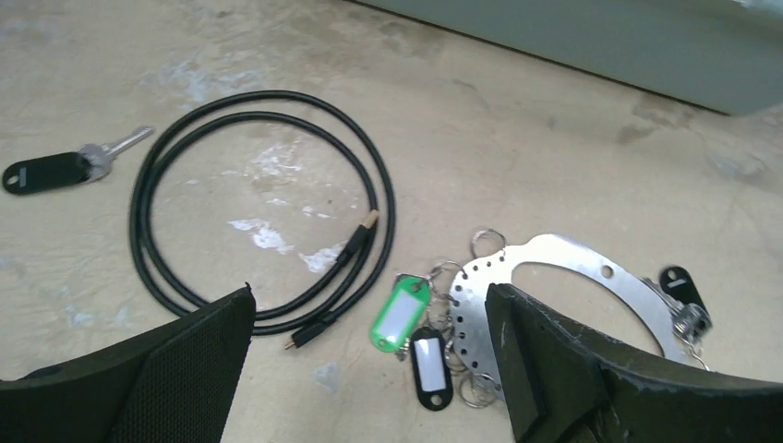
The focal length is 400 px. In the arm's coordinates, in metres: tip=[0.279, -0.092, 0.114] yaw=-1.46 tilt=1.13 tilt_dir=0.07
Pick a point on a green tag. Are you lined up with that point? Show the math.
Green tag: at (399, 314)
Spot straight below the gripper: (367, 310)
Gap right in the image ≈ 0.019 m
Gap up in the image ≈ -0.003 m
Image right, in the arm's axes = (cos(yaw), sin(yaw)) = (cos(-1.46), sin(-1.46)) = (0.111, -0.994)
Image up, in the arm's axes = (-sin(yaw), cos(yaw)) = (0.994, 0.111)
Move = gap right * image right + gap up * image up = 0.019 * (0.111, -0.994) + (-0.003) * (0.994, 0.111) = (-0.001, -0.019) m
Target = tip + move = (0.279, -0.092) + (-0.001, -0.019) = (0.278, -0.111) m
Distance to move = sqrt((-0.001)^2 + (-0.019)^2) = 0.019 m
Lined up (within 0.02 m)? 0.019 < 0.02, so yes
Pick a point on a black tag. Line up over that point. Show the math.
Black tag: at (56, 171)
Spot straight below the gripper: (367, 310)
Gap right in the image ≈ -0.192 m
Gap up in the image ≈ 0.080 m
Image right, in the arm's axes = (cos(yaw), sin(yaw)) = (cos(-1.46), sin(-1.46)) = (0.111, -0.994)
Image up, in the arm's axes = (-sin(yaw), cos(yaw)) = (0.994, 0.111)
Move = gap right * image right + gap up * image up = -0.192 * (0.111, -0.994) + 0.080 * (0.994, 0.111) = (0.058, 0.200) m
Target = tip + move = (0.279, -0.092) + (0.058, 0.200) = (0.337, 0.108) m
Distance to move = sqrt(0.058^2 + 0.200^2) = 0.208 m
Lined up before moving (within 0.02 m)? 0.208 >= 0.02, so no
